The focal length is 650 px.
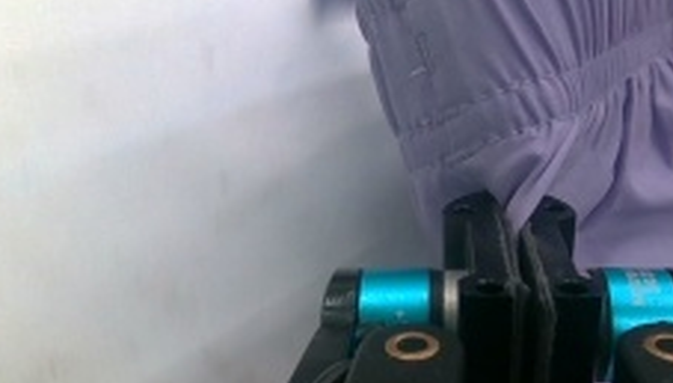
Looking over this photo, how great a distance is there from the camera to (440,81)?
117mm

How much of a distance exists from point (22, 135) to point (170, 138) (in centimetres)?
2.7

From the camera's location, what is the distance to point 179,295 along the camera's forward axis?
0.407 ft

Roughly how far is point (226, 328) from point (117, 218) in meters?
0.03

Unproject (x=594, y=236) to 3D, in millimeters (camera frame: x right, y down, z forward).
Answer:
(63, 11, 149)

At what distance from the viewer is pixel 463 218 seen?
0.09m

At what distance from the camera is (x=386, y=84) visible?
12.4 cm

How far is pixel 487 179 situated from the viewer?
10.7cm

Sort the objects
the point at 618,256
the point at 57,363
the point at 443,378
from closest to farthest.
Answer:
the point at 443,378 → the point at 57,363 → the point at 618,256

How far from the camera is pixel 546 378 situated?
74 millimetres

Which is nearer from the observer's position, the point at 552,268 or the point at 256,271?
the point at 552,268

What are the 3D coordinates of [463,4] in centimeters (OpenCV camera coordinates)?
(2.3, -3.4, 11.7)

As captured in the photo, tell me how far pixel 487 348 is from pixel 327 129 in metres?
0.09

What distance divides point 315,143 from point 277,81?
0.066 feet

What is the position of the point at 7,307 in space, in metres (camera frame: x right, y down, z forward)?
(-0.054, 0.020, 0.116)

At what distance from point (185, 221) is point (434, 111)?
5.4 centimetres

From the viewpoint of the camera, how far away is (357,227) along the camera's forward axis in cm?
14.3

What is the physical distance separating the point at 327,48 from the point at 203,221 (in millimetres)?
63

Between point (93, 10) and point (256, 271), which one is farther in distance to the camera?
point (93, 10)

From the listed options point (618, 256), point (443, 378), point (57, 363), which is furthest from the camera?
point (618, 256)

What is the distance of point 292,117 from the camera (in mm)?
157

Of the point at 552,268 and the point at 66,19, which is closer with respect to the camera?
the point at 552,268

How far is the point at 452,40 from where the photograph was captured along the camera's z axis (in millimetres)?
117
